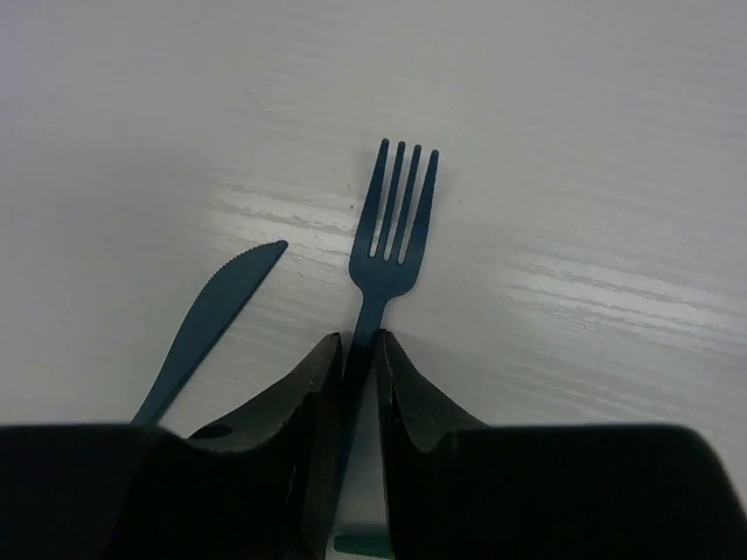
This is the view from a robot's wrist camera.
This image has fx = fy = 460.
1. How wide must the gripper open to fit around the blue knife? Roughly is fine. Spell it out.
thirteen millimetres
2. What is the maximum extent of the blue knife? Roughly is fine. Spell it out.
seventy-four millimetres
